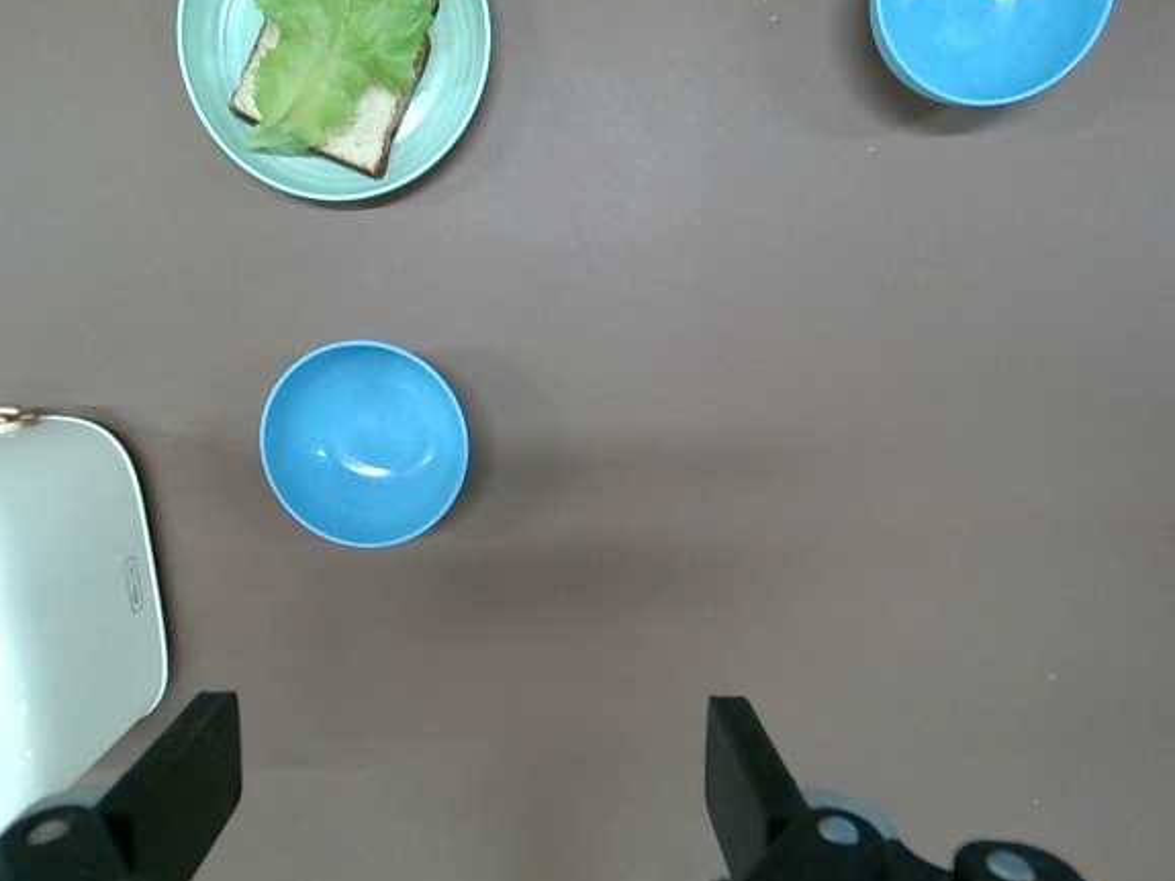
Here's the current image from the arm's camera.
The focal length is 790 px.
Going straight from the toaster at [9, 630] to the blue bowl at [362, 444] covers 22.8 centimeters.
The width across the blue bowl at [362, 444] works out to 13.5 centimeters.
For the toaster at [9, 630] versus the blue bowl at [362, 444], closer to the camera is the toaster.
